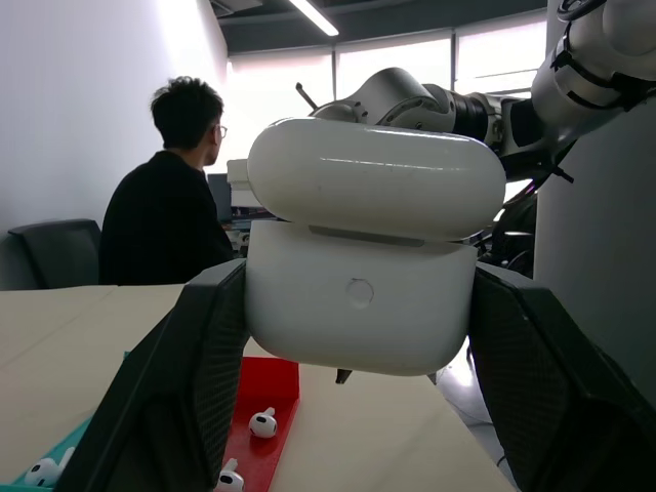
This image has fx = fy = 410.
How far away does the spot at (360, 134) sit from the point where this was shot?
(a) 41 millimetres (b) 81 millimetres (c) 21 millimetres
b
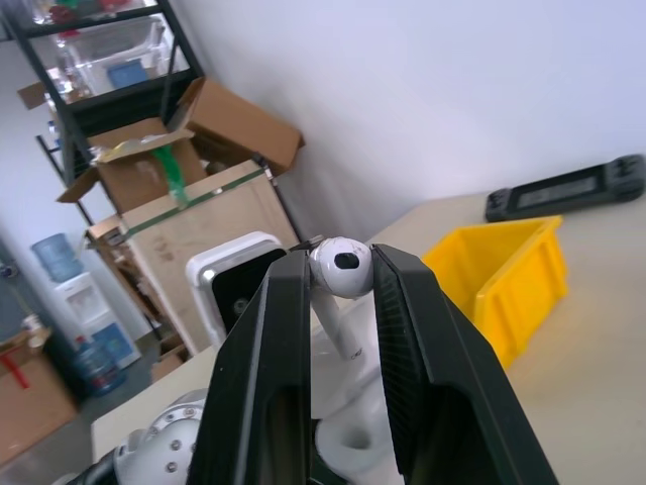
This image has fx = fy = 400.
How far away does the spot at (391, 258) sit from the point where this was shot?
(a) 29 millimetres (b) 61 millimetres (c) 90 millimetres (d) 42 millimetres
c
